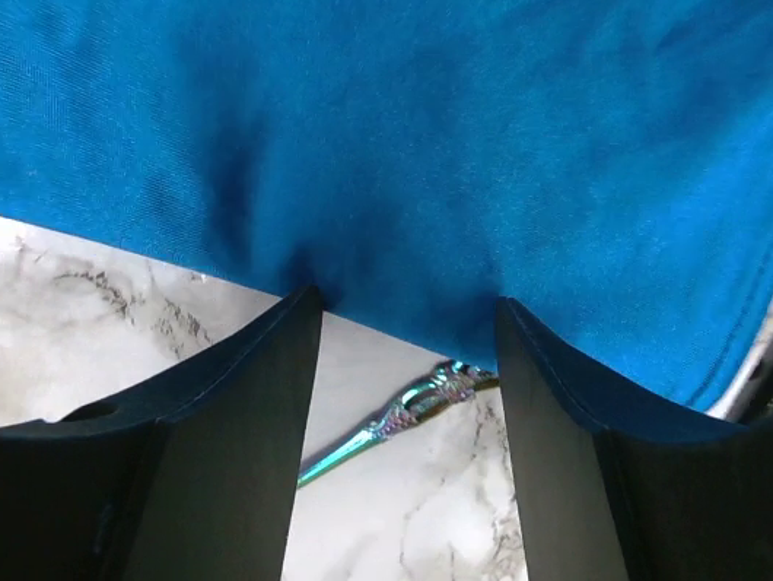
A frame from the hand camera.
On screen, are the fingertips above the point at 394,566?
yes
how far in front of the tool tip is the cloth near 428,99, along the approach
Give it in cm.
2.9cm
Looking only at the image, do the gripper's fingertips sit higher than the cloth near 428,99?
no
